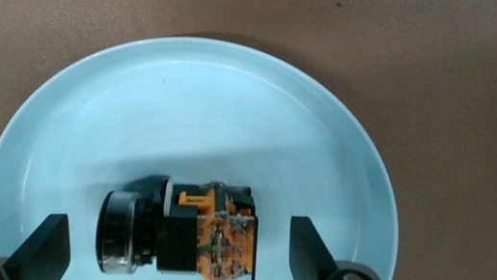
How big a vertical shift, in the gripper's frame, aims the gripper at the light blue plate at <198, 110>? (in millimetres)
55 millimeters up
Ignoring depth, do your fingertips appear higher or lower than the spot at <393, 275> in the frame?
higher
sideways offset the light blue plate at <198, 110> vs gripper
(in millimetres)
8 millimeters to the right
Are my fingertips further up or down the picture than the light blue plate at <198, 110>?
down
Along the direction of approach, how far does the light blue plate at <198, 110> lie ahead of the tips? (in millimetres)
7 millimeters
